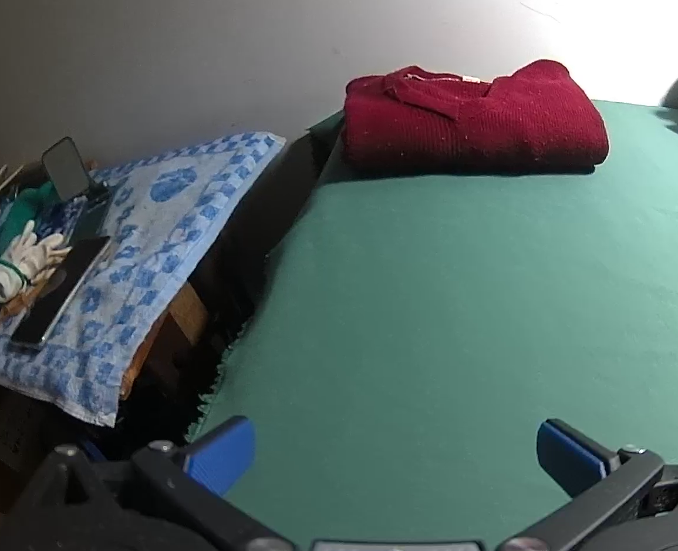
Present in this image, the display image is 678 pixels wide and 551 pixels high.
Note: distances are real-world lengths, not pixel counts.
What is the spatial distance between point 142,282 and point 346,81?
40.3 cm

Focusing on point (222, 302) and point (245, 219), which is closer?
point (222, 302)

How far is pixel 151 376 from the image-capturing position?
18.73 inches

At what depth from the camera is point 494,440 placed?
22.4 cm

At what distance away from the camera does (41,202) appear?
598mm

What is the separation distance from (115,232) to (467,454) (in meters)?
0.491

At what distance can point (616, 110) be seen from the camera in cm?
49.9

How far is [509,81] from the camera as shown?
1.529ft

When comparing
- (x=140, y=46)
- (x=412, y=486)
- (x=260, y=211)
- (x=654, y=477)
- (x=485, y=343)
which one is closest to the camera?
(x=654, y=477)

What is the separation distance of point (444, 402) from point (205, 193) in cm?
39.4

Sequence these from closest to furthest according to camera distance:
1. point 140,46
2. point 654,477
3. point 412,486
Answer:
point 654,477, point 412,486, point 140,46

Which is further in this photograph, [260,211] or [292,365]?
[260,211]

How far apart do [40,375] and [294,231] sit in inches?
11.86

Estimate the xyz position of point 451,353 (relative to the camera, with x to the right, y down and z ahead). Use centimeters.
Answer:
(7.2, 5.0, 27.4)

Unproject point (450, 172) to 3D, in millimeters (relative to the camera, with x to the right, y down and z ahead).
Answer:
(110, -105, 427)

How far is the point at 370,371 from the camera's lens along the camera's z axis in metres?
0.278

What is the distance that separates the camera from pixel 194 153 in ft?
2.028

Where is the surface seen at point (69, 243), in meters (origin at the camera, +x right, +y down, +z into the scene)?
(-0.379, -0.053, 0.530)

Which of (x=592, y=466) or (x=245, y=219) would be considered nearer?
(x=592, y=466)

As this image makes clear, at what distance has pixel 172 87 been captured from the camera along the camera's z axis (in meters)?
0.653

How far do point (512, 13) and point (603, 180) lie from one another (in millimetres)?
283

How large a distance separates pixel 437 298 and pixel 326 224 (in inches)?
5.44

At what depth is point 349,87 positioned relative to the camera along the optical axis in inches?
21.53
